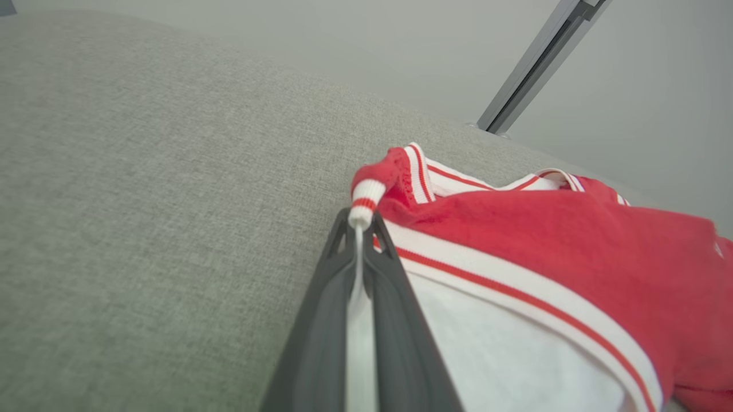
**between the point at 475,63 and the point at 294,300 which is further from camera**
the point at 475,63

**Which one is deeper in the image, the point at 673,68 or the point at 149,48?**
the point at 673,68

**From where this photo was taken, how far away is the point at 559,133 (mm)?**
573 millimeters

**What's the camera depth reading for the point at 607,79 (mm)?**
489 millimeters

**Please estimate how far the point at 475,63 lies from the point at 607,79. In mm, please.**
244 millimeters

